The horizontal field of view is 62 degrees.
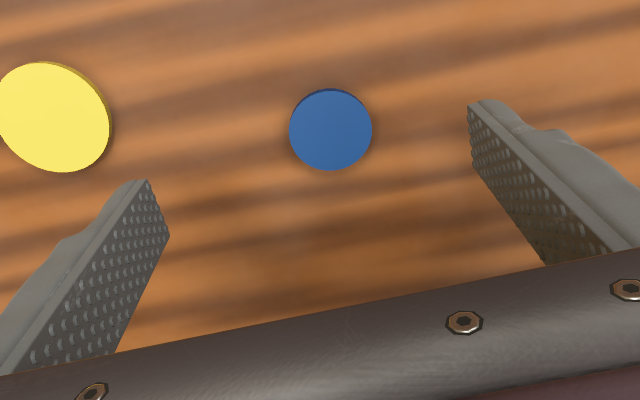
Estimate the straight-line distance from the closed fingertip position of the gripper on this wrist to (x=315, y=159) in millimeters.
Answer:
51

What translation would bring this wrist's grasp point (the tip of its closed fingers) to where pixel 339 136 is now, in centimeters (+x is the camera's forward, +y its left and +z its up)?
(4.6, -1.2, 1.8)

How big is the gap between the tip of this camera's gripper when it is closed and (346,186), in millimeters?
64

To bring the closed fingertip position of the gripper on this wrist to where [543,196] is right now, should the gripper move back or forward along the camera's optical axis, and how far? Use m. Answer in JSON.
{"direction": "back", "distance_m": 0.068}

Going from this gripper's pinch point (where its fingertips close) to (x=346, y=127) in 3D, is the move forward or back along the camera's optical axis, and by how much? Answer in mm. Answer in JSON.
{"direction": "forward", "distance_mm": 44}

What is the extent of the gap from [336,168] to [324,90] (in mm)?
35

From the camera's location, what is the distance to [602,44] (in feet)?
0.727

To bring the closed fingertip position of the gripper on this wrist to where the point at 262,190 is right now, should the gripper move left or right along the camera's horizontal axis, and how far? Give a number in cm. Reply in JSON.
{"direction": "left", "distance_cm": 2.4}

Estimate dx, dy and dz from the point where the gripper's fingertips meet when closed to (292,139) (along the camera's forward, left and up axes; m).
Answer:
(0.046, 0.009, 0.017)

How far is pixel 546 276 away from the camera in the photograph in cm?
7.2

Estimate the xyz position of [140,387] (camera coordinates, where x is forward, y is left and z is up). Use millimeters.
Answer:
(71, 24, -25)

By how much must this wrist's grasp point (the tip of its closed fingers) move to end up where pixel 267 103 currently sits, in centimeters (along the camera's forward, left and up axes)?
(4.4, 1.9, 3.2)

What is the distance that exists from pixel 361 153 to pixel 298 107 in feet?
0.113

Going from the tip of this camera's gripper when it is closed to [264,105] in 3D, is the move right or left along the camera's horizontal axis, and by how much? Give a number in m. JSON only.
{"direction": "left", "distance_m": 0.021}

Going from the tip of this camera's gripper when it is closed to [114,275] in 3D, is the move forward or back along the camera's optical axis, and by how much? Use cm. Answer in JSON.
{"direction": "back", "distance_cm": 4.0}

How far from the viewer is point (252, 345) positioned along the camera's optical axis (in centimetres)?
7.3

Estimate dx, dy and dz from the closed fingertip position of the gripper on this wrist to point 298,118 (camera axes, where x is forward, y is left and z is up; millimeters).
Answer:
(42, 6, 25)

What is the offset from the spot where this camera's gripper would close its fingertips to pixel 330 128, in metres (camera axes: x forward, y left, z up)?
(0.044, -0.008, 0.021)

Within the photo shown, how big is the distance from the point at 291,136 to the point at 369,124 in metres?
0.034

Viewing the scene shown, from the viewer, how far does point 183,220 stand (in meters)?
0.253
